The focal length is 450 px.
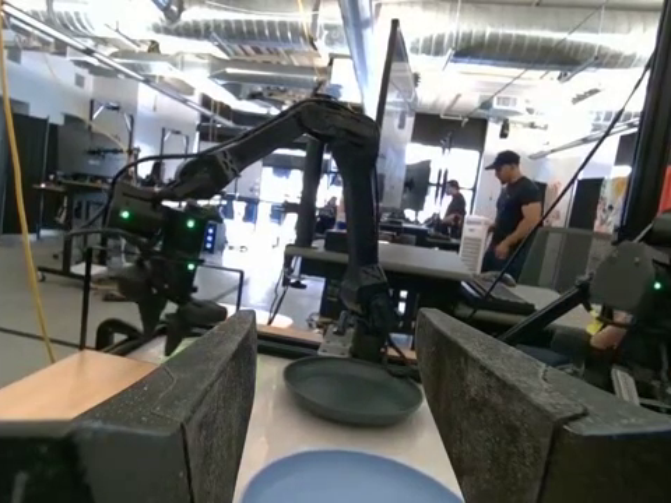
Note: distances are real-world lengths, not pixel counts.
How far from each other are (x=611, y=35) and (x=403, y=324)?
11.575ft

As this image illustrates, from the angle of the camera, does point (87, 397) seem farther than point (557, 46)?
No

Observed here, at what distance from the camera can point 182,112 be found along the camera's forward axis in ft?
16.261

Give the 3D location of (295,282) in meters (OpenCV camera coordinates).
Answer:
(-0.113, 0.087, 1.254)

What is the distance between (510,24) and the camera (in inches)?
135.45

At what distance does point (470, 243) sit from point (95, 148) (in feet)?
10.454

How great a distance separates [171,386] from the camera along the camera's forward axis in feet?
0.215

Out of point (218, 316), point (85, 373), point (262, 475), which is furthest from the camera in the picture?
point (218, 316)

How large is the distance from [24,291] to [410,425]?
12.761 ft

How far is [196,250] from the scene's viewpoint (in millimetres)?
611

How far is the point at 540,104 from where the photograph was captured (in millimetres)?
5104

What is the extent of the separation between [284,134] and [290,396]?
36.8cm

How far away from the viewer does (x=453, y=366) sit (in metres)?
0.088

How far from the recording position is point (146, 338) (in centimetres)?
72.0

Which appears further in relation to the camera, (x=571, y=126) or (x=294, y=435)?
(x=571, y=126)

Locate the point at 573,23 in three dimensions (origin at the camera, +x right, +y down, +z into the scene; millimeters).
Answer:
(1726, -1665, 3440)

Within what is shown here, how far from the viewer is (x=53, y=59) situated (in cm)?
473.9
